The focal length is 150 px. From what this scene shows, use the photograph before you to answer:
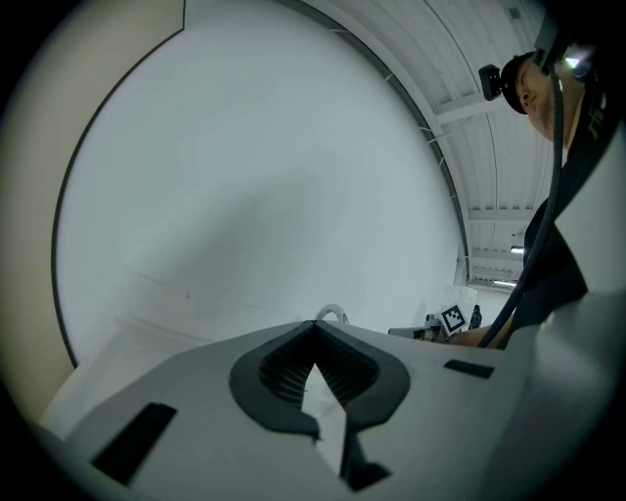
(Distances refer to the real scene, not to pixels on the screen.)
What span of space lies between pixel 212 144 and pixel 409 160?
3.809 feet

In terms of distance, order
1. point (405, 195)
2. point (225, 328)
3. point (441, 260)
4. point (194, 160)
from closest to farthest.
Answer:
point (194, 160)
point (225, 328)
point (405, 195)
point (441, 260)

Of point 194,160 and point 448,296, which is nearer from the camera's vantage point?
point 194,160

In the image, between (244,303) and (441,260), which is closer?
(244,303)

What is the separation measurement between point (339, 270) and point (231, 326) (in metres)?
0.40

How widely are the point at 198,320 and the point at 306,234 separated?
1.279 ft

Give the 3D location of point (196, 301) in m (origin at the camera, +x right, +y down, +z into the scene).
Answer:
(-0.291, 0.130, 0.300)

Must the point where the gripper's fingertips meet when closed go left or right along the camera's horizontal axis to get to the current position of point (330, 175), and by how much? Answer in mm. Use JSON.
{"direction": "right", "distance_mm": 51}

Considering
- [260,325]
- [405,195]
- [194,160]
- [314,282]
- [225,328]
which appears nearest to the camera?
[194,160]

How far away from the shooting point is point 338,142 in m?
0.51

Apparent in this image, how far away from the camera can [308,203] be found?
1.496 ft

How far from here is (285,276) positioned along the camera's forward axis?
1.400ft

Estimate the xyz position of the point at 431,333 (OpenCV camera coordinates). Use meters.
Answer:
(0.283, 0.200, 0.271)

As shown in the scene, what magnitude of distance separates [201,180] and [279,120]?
0.31m

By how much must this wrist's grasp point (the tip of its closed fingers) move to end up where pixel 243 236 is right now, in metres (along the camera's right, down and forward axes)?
(-0.190, -0.088, 0.250)

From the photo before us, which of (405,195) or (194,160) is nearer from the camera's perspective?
(194,160)

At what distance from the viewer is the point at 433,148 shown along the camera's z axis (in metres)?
1.19

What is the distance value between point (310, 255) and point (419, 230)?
917mm

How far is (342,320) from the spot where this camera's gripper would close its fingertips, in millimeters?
232

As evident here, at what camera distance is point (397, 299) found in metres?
0.81

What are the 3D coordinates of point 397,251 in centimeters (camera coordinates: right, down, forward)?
(47.2, 1.3, 76.6)

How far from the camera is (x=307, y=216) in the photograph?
457 millimetres

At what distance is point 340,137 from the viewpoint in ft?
1.70

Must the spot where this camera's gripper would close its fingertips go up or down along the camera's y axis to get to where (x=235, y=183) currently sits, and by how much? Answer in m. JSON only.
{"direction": "up", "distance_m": 0.225}

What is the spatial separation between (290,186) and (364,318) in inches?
25.16

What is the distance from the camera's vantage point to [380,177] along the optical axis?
26.04 inches

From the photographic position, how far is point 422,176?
3.236 ft
